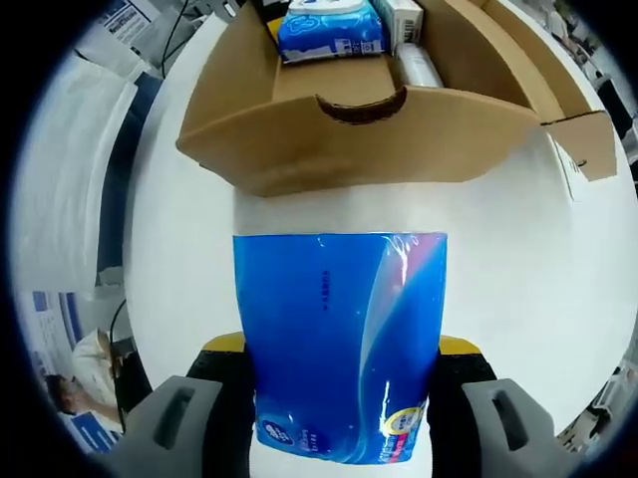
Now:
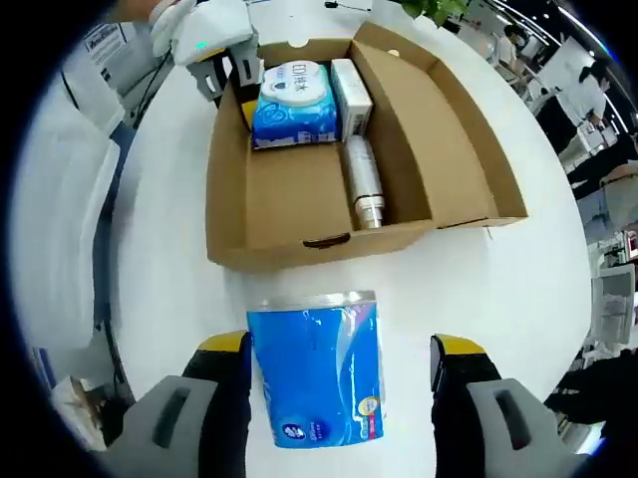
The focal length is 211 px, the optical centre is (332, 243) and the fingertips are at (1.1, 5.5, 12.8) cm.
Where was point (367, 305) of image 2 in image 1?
[431, 236]
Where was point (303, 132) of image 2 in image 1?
[341, 40]
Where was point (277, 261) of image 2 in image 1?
[286, 155]
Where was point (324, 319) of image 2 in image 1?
[353, 251]
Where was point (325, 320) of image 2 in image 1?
[354, 252]
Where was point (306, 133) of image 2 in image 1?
[345, 41]
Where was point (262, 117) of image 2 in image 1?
[289, 26]
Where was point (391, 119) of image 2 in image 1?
[447, 14]
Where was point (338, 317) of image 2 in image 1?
[378, 250]
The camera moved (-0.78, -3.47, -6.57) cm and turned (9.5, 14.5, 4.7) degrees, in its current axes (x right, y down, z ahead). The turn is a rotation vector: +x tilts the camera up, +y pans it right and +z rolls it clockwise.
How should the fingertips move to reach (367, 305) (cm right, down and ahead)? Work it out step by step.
Match in image 1: (431, 236)
Lens distortion: too large to triangulate
Depth by eye: about 14.4 cm
Right of the camera: about 2.5 cm
Down from the camera: about 4.4 cm
From the fingertips = (right, down, depth) - fingertips = (2.5, 4.4, 14.4) - (1.1, 5.5, 12.8) = (1.4, -1.1, 1.6) cm
Is that point where the fingertips would close? no
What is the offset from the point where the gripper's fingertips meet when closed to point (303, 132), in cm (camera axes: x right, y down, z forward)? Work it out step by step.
Match in image 1: (341, 40)
Lens distortion: too large to triangulate
Depth by eye: about 21.2 cm
Right of the camera: about -3.3 cm
Down from the camera: about -12.4 cm
From the fingertips = (right, down, depth) - fingertips = (-3.3, -12.4, 21.2) - (1.1, 5.5, 12.8) = (-4.4, -17.9, 8.4) cm
Is that point where the fingertips would close? no
